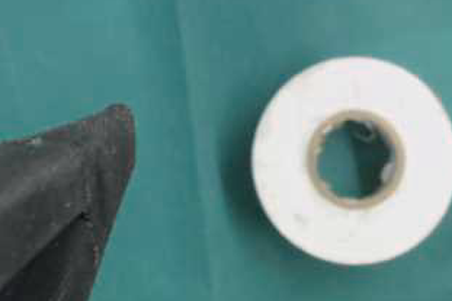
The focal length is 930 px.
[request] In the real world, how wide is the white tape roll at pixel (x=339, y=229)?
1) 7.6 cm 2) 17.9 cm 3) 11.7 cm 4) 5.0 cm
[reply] 1) 7.6 cm
